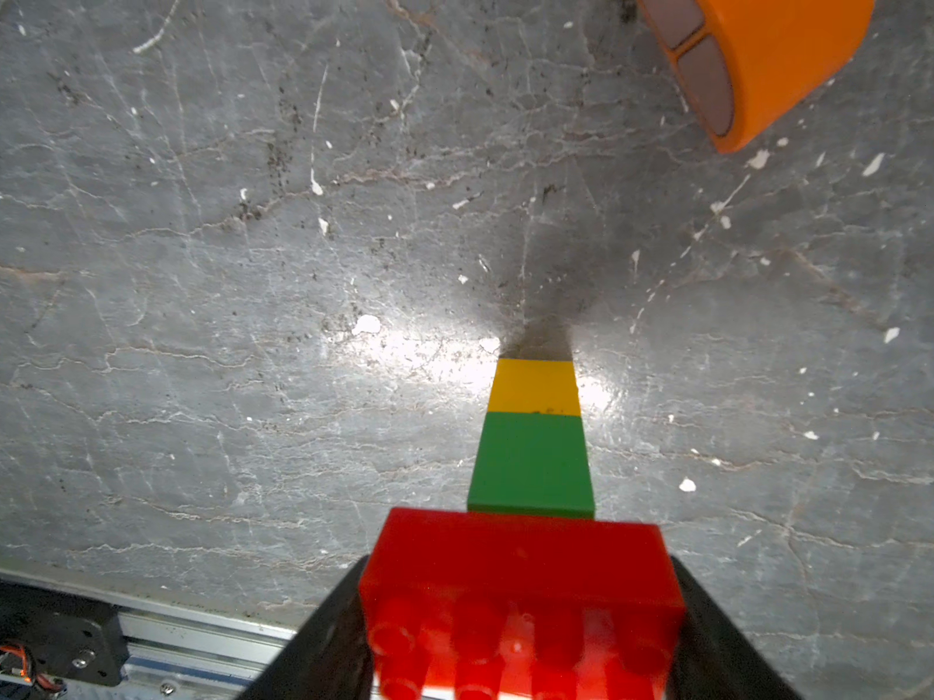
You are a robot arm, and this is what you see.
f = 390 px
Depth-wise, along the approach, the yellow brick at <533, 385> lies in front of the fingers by 63mm.
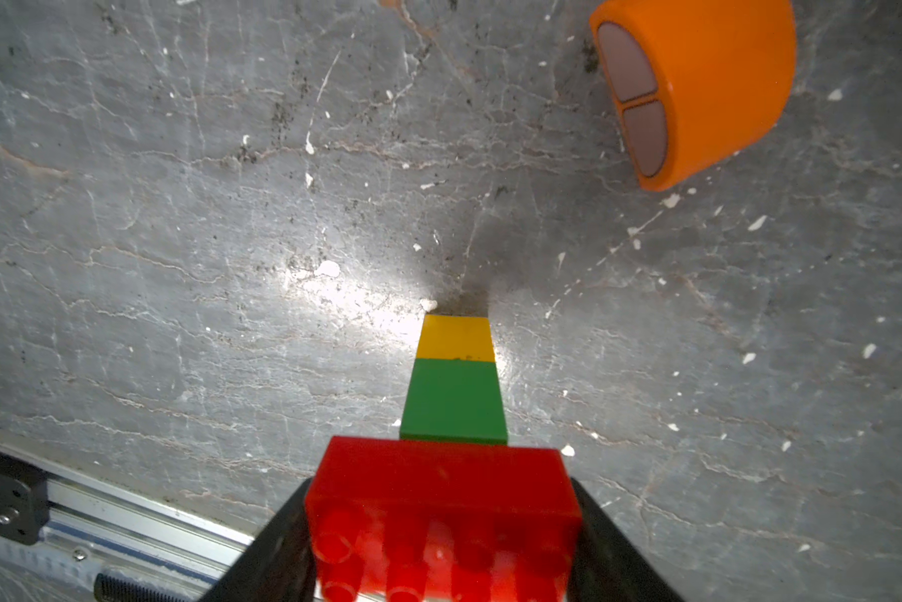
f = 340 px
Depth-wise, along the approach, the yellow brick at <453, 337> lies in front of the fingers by 62mm.
